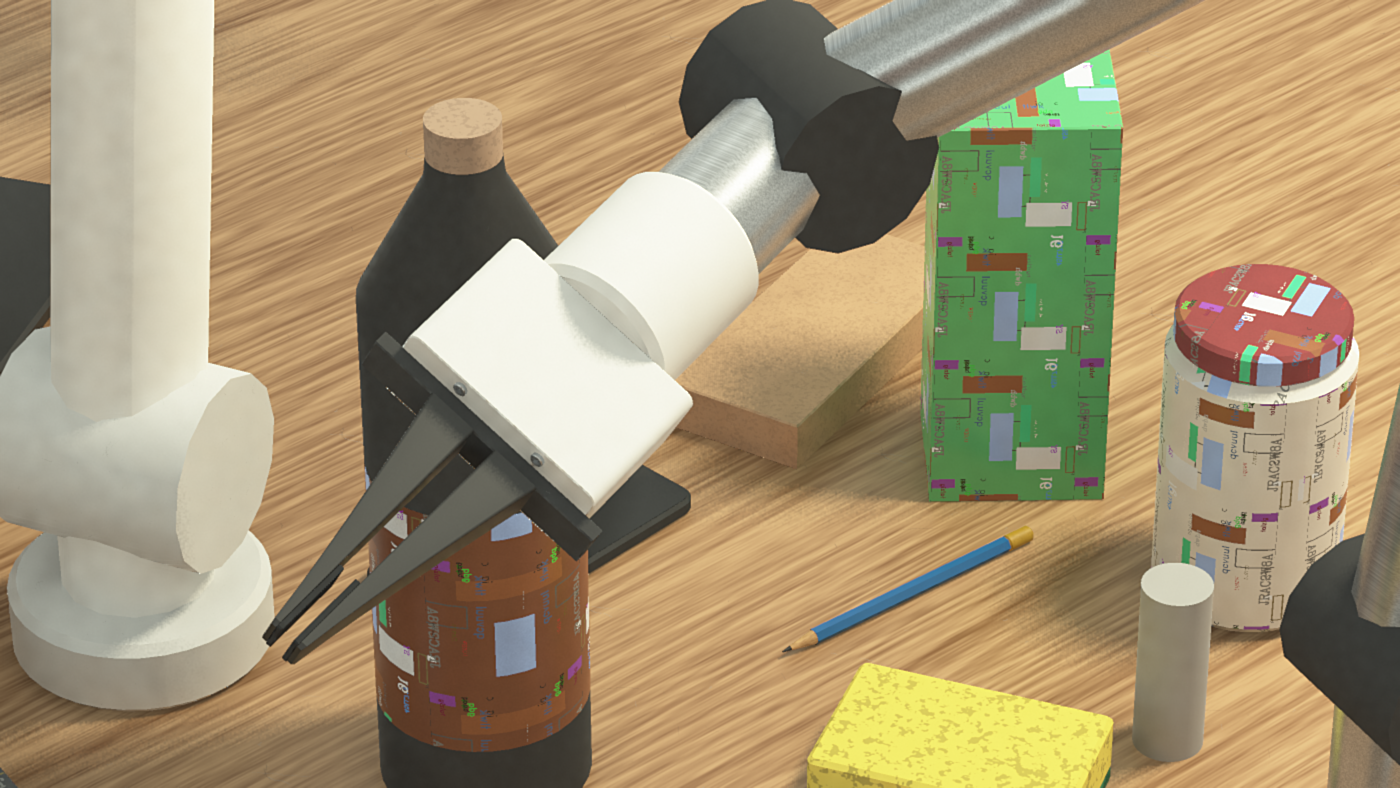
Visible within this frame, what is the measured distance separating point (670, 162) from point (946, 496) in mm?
539

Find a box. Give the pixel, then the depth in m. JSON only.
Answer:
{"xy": [1023, 294], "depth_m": 2.100}

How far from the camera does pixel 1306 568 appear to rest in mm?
2063

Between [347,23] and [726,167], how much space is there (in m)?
0.908

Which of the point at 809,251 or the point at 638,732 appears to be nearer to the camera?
the point at 638,732

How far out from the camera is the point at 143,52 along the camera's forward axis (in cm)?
191.5

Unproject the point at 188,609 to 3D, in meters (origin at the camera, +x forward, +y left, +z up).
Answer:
(2.040, 0.215, -0.091)

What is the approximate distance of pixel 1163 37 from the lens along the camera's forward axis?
2502 mm

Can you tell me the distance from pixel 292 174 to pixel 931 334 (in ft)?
1.355

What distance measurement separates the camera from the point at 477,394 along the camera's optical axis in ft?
5.151

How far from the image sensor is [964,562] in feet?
6.934

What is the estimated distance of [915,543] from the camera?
7.009ft

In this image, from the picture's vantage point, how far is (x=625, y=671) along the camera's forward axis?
206.1 cm

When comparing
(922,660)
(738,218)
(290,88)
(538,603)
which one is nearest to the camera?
(738,218)

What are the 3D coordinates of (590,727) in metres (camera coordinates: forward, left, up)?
(1.995, 0.045, -0.137)

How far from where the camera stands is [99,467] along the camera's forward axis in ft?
6.509

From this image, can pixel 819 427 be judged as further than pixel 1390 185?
No

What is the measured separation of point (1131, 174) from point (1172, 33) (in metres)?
0.142
